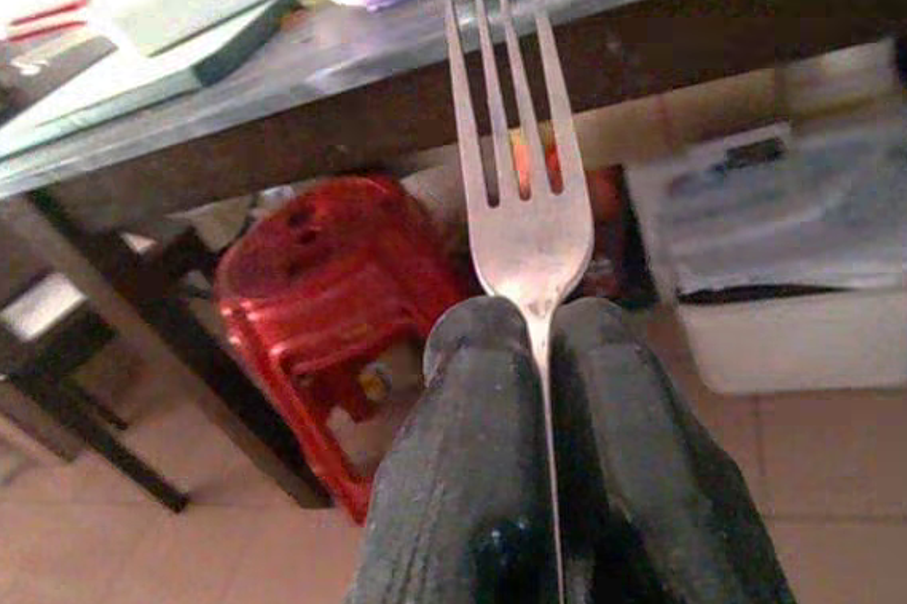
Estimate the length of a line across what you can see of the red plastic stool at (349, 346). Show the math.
Real size: about 28.4 cm
Opposite edges: (270, 398), (455, 279)
Apparent size = sqrt((455 - 270)^2 + (398 - 279)^2) = 220 px
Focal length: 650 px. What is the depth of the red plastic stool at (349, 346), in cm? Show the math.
Depth = focal length * real size / apparent size = 650 * 28.4 / 220 = 83.9 cm
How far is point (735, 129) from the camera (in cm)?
88.4
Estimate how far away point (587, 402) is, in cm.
7.0
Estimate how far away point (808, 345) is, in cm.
84.1
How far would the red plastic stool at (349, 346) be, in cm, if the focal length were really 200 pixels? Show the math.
Depth = focal length * real size / apparent size = 200 * 28.4 / 220 = 25.8 cm
